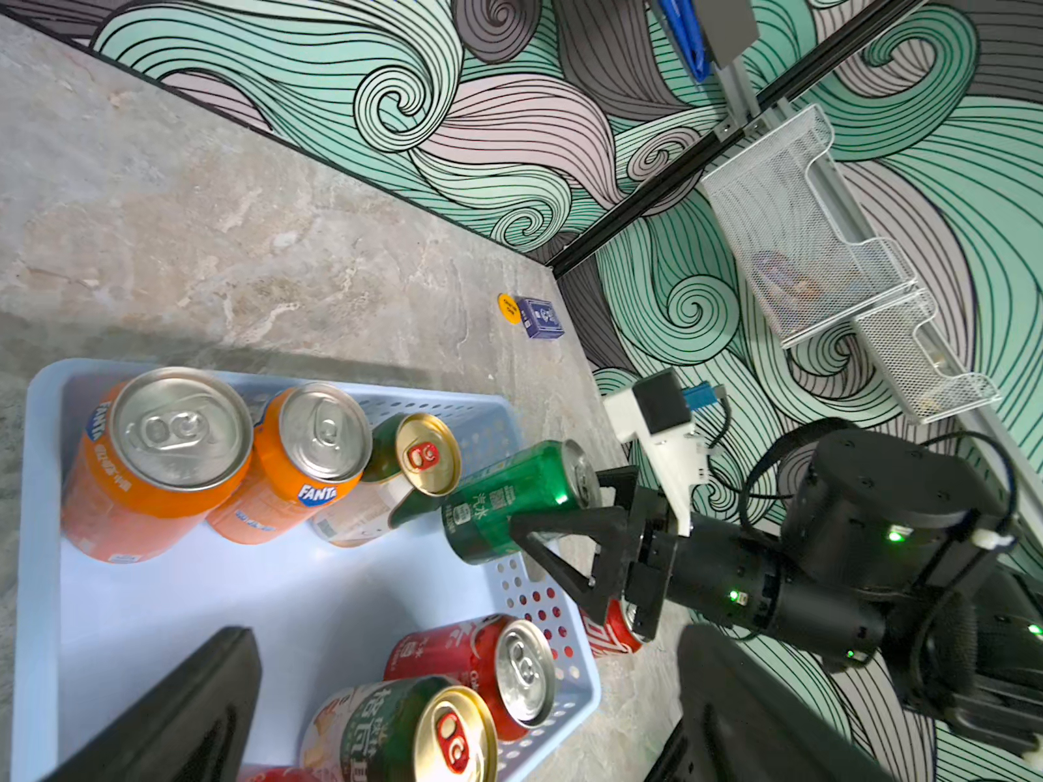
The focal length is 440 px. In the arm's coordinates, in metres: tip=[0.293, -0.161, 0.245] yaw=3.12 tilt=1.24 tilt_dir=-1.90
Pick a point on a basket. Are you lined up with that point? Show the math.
Basket: pixel (111, 623)
Spot straight below the gripper: (177, 713)
Offset right in the image ~ -0.045 m
Offset up in the image ~ 0.035 m
Image right, in the arm's axes = (cos(yaw), sin(yaw)) = (cos(3.12), sin(3.12)) = (-1.000, 0.022)
Image up, in the arm's axes = (-sin(yaw), cos(yaw)) = (-0.022, -1.000)
Move = offset right * image right + offset up * image up = -0.045 * (-1.000, 0.022) + 0.035 * (-0.022, -1.000) = (0.044, -0.036) m
New position = tip + move = (0.293, -0.161) + (0.044, -0.036) = (0.337, -0.197) m
Length of the move = sqrt(0.044**2 + (-0.036)**2) = 0.057 m
Lined up (within 0.02 m)? 0.057 >= 0.02, so no
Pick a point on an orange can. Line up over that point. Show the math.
Orange can: pixel (159, 465)
Spot straight below the gripper: (177, 713)
Offset right in the image ~ -0.060 m
Offset up in the image ~ 0.071 m
Image right, in the arm's axes = (cos(yaw), sin(yaw)) = (cos(3.12), sin(3.12)) = (-1.000, 0.022)
Image up, in the arm's axes = (-sin(yaw), cos(yaw)) = (-0.022, -1.000)
Move = offset right * image right + offset up * image up = -0.060 * (-1.000, 0.022) + 0.071 * (-0.022, -1.000) = (0.058, -0.072) m
New position = tip + move = (0.293, -0.161) + (0.058, -0.072) = (0.351, -0.233) m
Length of the move = sqrt(0.058**2 + (-0.072)**2) = 0.092 m
Lined up to begin with (within 0.02 m)? 0.092 >= 0.02, so no
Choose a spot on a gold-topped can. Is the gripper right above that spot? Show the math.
Gold-topped can: pixel (416, 454)
Spot straight below the gripper: (177, 713)
Offset right in the image ~ 0.065 m
Offset up in the image ~ 0.124 m
Image right, in the arm's axes = (cos(yaw), sin(yaw)) = (cos(3.12), sin(3.12)) = (-1.000, 0.022)
Image up, in the arm's axes = (-sin(yaw), cos(yaw)) = (-0.022, -1.000)
Move = offset right * image right + offset up * image up = 0.065 * (-1.000, 0.022) + 0.124 * (-0.022, -1.000) = (-0.068, -0.123) m
New position = tip + move = (0.293, -0.161) + (-0.068, -0.123) = (0.225, -0.284) m
Length of the move = sqrt((-0.068)**2 + (-0.123)**2) = 0.141 m
Lined up (within 0.02 m)? 0.141 >= 0.02, so no
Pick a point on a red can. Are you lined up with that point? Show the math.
Red can: pixel (494, 653)
Spot straight below the gripper: (177, 713)
Offset right in the image ~ 0.134 m
Offset up in the image ~ 0.028 m
Image right, in the arm's axes = (cos(yaw), sin(yaw)) = (cos(3.12), sin(3.12)) = (-1.000, 0.022)
Image up, in the arm's axes = (-sin(yaw), cos(yaw)) = (-0.022, -1.000)
Move = offset right * image right + offset up * image up = 0.134 * (-1.000, 0.022) + 0.028 * (-0.022, -1.000) = (-0.135, -0.025) m
New position = tip + move = (0.293, -0.161) + (-0.135, -0.025) = (0.158, -0.186) m
Length of the move = sqrt((-0.135)**2 + (-0.025)**2) = 0.137 m
Lined up (within 0.02 m)? 0.137 >= 0.02, so no
